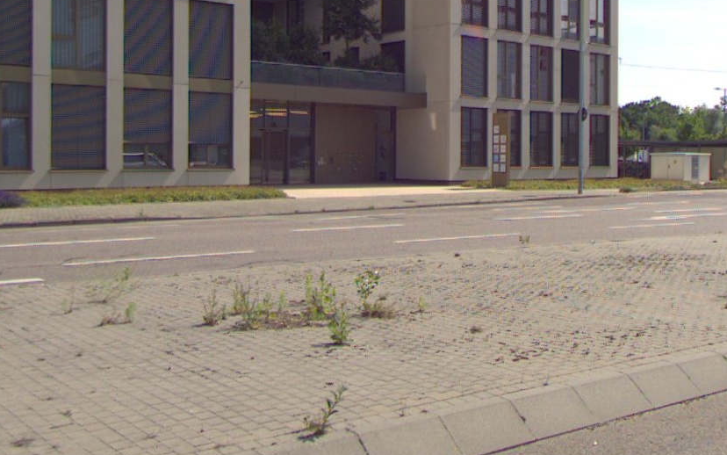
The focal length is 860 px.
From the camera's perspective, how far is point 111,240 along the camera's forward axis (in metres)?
13.6

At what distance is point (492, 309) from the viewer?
22.6 ft

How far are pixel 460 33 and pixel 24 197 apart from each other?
24.5 metres

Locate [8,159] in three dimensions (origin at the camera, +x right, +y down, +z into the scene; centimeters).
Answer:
(-1236, -230, 3022)

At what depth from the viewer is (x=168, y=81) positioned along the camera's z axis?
110 ft

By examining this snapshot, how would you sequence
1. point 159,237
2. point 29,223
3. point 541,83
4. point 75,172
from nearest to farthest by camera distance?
point 159,237, point 29,223, point 75,172, point 541,83

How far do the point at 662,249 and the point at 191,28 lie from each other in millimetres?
26746

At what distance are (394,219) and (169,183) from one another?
14.0m

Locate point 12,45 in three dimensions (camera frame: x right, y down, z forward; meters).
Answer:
(-12.19, -6.10, 29.85)

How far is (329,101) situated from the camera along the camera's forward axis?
4353 cm

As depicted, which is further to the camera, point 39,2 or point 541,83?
point 541,83

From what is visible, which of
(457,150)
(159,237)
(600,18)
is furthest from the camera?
(600,18)

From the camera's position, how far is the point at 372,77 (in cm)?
4363

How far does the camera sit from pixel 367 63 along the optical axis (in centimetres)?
4377

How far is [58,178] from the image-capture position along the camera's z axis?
31092mm

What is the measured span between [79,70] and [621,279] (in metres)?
26.9

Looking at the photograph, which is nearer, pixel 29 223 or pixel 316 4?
pixel 29 223

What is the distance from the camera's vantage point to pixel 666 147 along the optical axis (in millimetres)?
54973

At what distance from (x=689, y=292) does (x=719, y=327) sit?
4.86ft

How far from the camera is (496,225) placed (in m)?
16.8

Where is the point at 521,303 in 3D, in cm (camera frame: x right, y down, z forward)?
(131, 59, 718)

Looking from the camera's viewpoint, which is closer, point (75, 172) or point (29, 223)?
point (29, 223)

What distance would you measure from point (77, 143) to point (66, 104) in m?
1.42
